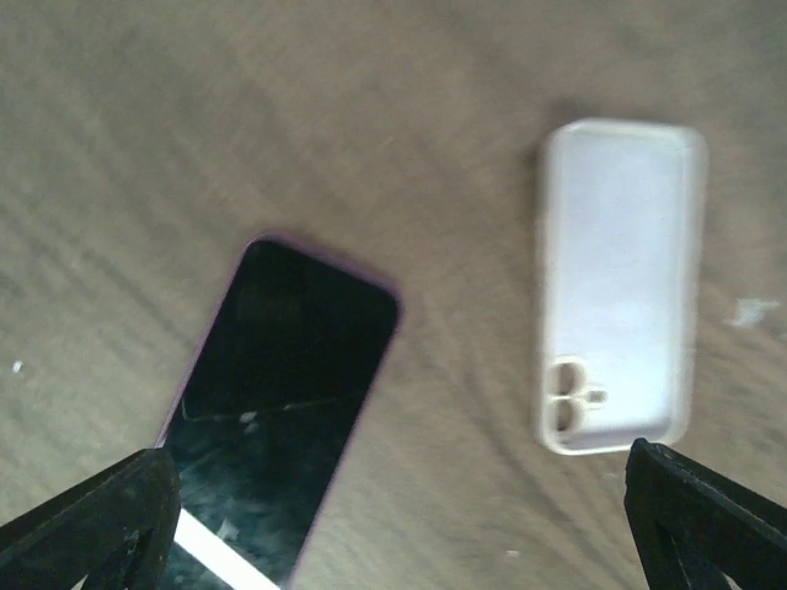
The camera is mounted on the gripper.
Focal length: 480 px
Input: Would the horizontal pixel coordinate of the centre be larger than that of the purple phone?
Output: yes
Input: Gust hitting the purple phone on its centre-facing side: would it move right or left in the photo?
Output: left
